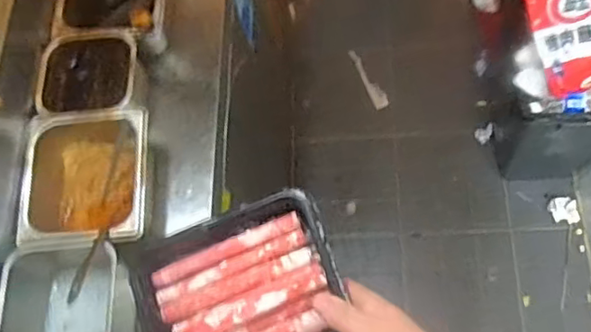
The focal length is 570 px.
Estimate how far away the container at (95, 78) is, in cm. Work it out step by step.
Opposite edges: (37, 74), (142, 74)
True size: about 15.1 cm
Size in pixels = 142 - 37 = 105 px
Distance from the camera = focal length * true size / size in pixels = 570 * 15.1 / 105 = 82.0 cm
